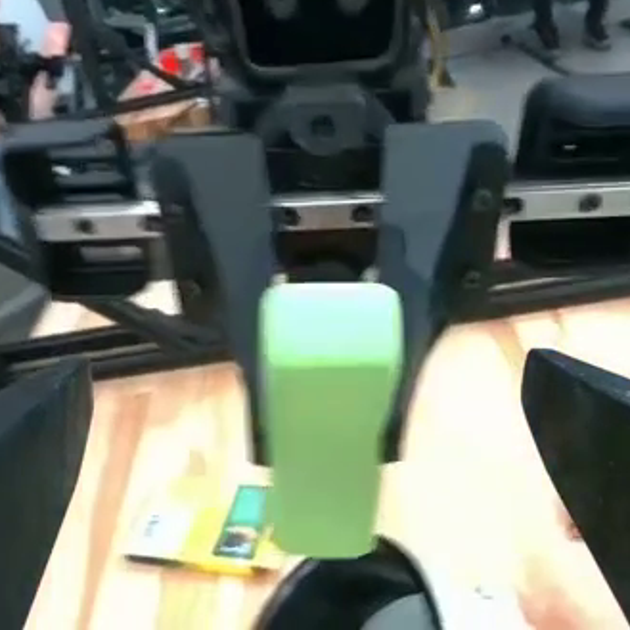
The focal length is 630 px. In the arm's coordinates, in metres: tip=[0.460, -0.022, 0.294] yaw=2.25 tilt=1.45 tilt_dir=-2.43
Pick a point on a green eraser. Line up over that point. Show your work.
Green eraser: pixel (332, 322)
Where the gripper would land: (323, 386)
Gap right in the picture: about 0.004 m
Gap up in the picture: about -0.005 m (measured parallel to the ground, though from here the point appears above the landing spot)
Picture right, in the arm's axes = (cos(yaw), sin(yaw)) = (cos(2.25), sin(2.25)) = (-0.628, 0.778)
Picture up, in the arm's axes = (-sin(yaw), cos(yaw)) = (-0.778, -0.628)
Move = gap right * picture right + gap up * picture up = 0.004 * (-0.628, 0.778) + (-0.005) * (-0.778, -0.628) = (0.001, 0.006) m
Target = tip + move = (0.460, -0.022) + (0.001, 0.006) = (0.461, -0.016) m
Length of the move = sqrt(0.001^2 + 0.006^2) = 0.006 m
Already lined up (within 0.02 m)? 0.006 < 0.02, so yes
